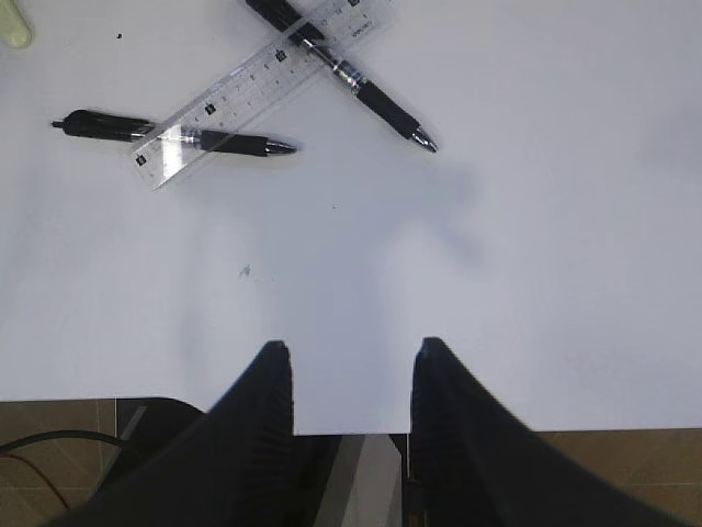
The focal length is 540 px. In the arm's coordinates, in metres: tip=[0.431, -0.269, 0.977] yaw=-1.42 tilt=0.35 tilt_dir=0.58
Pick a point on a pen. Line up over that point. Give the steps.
Pen: pixel (83, 123)
Spot straight below the gripper: (390, 251)
Offset right in the image ~ -0.179 m
Offset up in the image ~ 0.074 m
Image right, in the arm's axes = (cos(yaw), sin(yaw)) = (cos(-1.42), sin(-1.42)) = (0.150, -0.989)
Image up, in the arm's axes = (-sin(yaw), cos(yaw)) = (0.989, 0.150)
Move = offset right * image right + offset up * image up = -0.179 * (0.150, -0.989) + 0.074 * (0.989, 0.150) = (0.046, 0.188) m
New position = tip + move = (0.431, -0.269) + (0.046, 0.188) = (0.477, -0.081) m
Length of the move = sqrt(0.046**2 + 0.188**2) = 0.194 m
Lined up already (within 0.02 m)? 0.194 >= 0.02, so no
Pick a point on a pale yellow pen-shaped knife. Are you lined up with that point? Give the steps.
Pale yellow pen-shaped knife: pixel (15, 33)
Spot straight below the gripper: (390, 251)
Offset right in the image ~ -0.225 m
Offset up in the image ~ 0.128 m
Image right, in the arm's axes = (cos(yaw), sin(yaw)) = (cos(-1.42), sin(-1.42)) = (0.150, -0.989)
Image up, in the arm's axes = (-sin(yaw), cos(yaw)) = (0.989, 0.150)
Move = offset right * image right + offset up * image up = -0.225 * (0.150, -0.989) + 0.128 * (0.989, 0.150) = (0.093, 0.242) m
New position = tip + move = (0.431, -0.269) + (0.093, 0.242) = (0.524, -0.027) m
Length of the move = sqrt(0.093**2 + 0.242**2) = 0.259 m
Lined up (within 0.02 m)? 0.259 >= 0.02, so no
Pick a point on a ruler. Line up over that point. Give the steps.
Ruler: pixel (237, 99)
Spot straight below the gripper: (390, 251)
Offset right in the image ~ -0.086 m
Offset up in the image ~ 0.085 m
Image right, in the arm's axes = (cos(yaw), sin(yaw)) = (cos(-1.42), sin(-1.42)) = (0.150, -0.989)
Image up, in the arm's axes = (-sin(yaw), cos(yaw)) = (0.989, 0.150)
Move = offset right * image right + offset up * image up = -0.086 * (0.150, -0.989) + 0.085 * (0.989, 0.150) = (0.071, 0.098) m
New position = tip + move = (0.431, -0.269) + (0.071, 0.098) = (0.502, -0.171) m
Length of the move = sqrt(0.071**2 + 0.098**2) = 0.121 m
Lined up already (within 0.02 m)? 0.121 >= 0.02, so no
